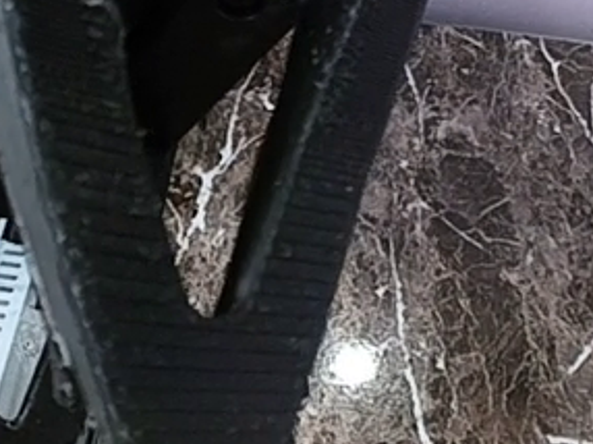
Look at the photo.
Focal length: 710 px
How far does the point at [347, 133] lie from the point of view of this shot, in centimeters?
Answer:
8.0 cm
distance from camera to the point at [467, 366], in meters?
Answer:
0.503 m
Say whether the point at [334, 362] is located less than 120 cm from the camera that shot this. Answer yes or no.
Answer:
yes
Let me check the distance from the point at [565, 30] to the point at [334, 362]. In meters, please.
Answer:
0.482 m
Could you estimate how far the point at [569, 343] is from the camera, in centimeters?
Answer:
51.8 cm
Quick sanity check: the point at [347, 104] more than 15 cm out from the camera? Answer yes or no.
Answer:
no
